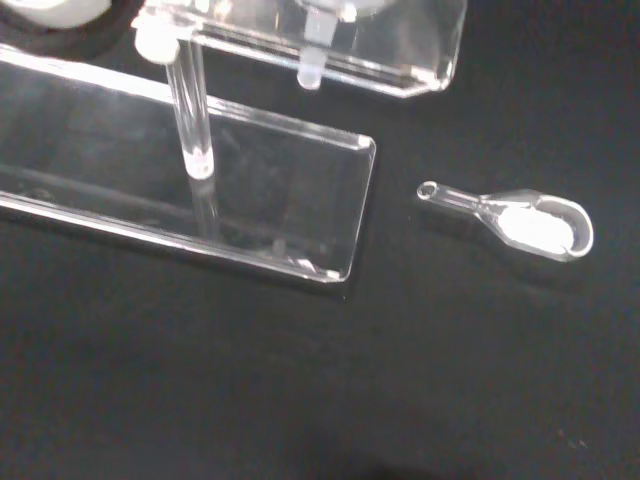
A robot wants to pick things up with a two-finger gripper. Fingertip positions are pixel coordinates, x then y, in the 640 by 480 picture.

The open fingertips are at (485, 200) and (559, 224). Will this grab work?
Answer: No

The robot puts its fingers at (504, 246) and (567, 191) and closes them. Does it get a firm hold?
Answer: No

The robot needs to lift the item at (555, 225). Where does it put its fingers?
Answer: [[529, 262], [543, 176]]

